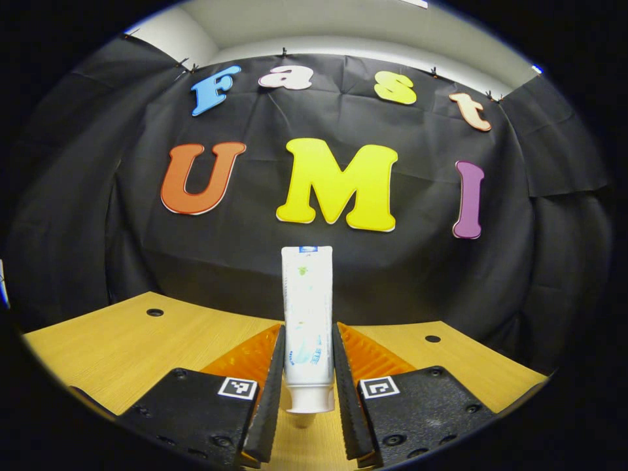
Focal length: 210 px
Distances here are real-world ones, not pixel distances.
What is the distance between the point at (156, 218) and the point at (418, 136), measured point to point? A rough figure will do. about 95 cm
Depth order question: does the point at (287, 267) come after the point at (394, 152) going away from the camera? (Y/N) N
The point at (448, 106) closer than 48 cm to the lens? (Y/N) N
Next, the distance between the point at (394, 152) and the point at (448, 106). A rough figure will do. about 56 cm
